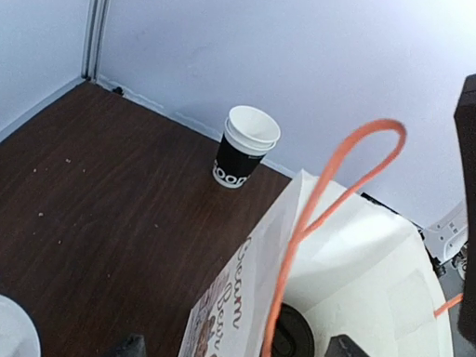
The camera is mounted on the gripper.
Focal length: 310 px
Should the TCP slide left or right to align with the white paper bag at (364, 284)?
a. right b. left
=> a.
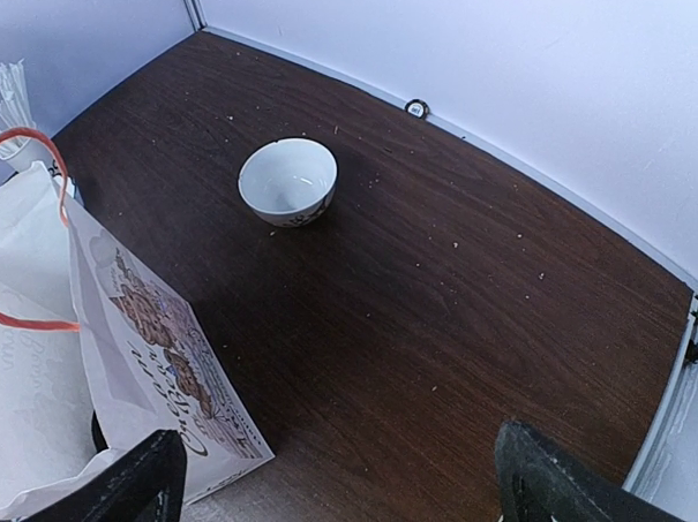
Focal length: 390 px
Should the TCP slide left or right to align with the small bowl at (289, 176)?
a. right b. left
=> b.
